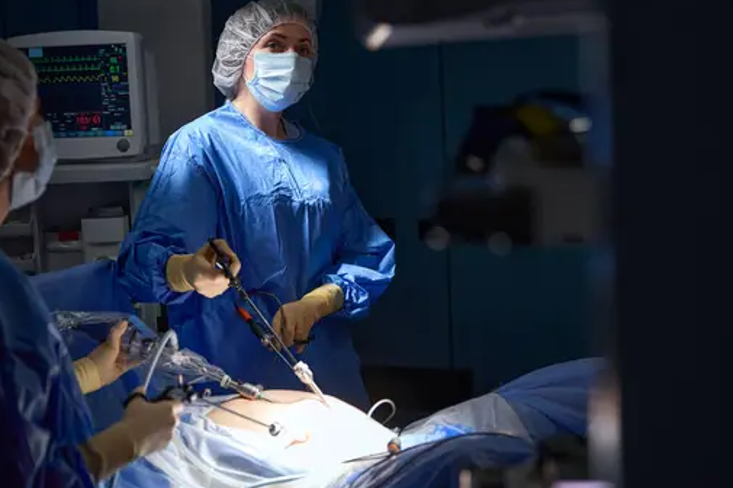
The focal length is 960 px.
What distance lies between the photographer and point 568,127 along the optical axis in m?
1.02

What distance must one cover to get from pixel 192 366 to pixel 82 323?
285mm

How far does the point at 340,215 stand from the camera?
310 cm

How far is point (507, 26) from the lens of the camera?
0.98 m

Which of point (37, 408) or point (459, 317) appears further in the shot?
point (459, 317)

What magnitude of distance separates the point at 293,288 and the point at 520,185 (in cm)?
197

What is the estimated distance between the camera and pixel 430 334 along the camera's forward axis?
394 centimetres

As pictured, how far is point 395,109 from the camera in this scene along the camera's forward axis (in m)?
3.86

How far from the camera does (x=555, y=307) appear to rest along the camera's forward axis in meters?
3.77

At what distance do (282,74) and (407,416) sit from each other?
159cm

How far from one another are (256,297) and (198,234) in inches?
10.1

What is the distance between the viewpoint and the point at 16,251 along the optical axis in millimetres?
3479

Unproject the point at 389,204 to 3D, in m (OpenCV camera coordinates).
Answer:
(0.09, -0.16, 3.92)

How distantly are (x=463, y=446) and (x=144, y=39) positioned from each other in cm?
218

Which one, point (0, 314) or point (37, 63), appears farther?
point (37, 63)

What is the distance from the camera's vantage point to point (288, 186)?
9.58 ft

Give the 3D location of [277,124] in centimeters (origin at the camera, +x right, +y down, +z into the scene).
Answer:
(-29, -39, 310)

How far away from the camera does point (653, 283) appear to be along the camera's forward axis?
89cm

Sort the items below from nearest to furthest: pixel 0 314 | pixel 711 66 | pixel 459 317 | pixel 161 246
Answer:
pixel 711 66, pixel 0 314, pixel 161 246, pixel 459 317

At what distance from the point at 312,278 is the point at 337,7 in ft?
4.44

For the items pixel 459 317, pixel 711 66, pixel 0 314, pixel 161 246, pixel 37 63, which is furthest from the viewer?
pixel 459 317

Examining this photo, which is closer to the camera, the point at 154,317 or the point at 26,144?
the point at 26,144

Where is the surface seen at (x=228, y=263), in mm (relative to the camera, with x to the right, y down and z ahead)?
(-358, 51, 2488)
